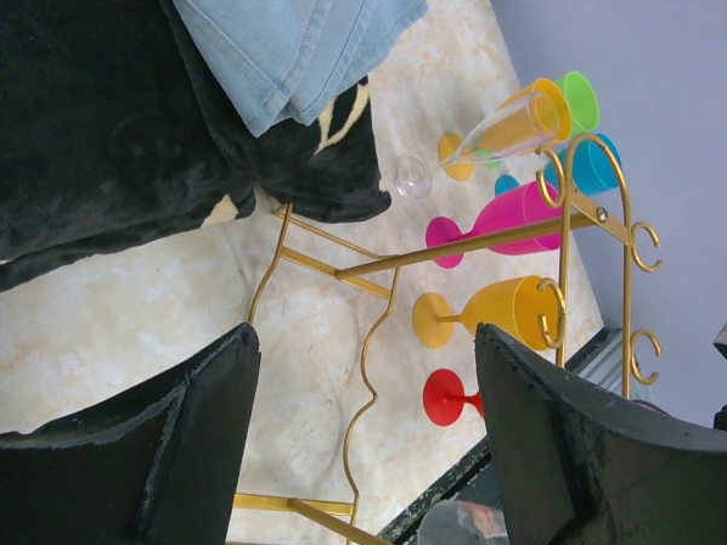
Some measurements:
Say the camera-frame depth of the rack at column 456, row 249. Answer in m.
around 0.374 m
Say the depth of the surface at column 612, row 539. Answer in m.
around 0.068 m
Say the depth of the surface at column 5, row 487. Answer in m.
around 0.050 m
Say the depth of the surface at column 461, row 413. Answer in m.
around 0.645 m
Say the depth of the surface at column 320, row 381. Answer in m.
around 0.532 m
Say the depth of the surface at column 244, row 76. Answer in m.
around 0.314 m
